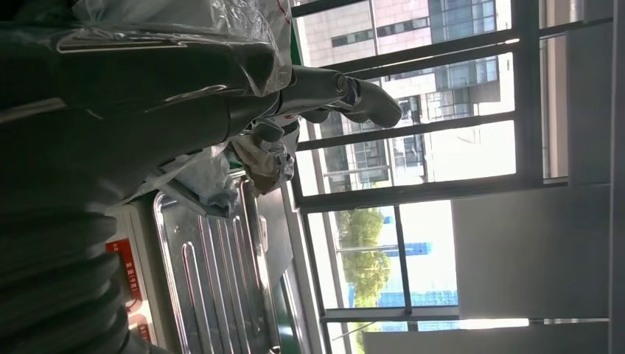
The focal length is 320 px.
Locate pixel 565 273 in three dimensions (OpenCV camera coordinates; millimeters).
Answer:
(1727, 642, 2150)

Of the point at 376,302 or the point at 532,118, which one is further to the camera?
the point at 376,302

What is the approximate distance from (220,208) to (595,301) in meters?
2.777

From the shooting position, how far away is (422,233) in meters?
2.701

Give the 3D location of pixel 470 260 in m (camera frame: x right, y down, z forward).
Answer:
(1.204, 0.615, 2.411)

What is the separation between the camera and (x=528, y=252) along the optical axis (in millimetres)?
2232

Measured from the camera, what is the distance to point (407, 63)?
2477 millimetres

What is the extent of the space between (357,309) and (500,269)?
4.383 ft

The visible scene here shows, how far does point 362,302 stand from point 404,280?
1.609ft

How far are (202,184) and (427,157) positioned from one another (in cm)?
246.5

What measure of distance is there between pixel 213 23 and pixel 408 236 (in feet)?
8.983

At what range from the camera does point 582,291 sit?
6.957ft

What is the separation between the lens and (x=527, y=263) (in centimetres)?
224.3

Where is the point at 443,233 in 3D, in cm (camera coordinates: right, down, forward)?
(108.5, 44.4, 263.2)

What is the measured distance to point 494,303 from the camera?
237.8 centimetres

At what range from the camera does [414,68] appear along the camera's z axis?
8.104 feet

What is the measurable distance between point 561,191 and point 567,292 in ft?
2.309

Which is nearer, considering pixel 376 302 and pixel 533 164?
pixel 533 164

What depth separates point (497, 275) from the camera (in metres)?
2.343

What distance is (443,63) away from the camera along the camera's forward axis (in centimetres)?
237.4
